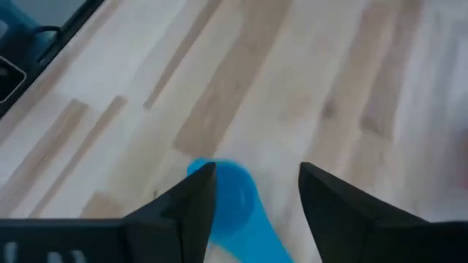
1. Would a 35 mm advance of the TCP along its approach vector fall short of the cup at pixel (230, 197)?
Yes.
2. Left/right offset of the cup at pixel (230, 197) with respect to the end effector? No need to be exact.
Just about 16 mm to the left.
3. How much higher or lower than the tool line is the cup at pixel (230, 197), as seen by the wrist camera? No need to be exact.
Shift 75 mm down to line up.
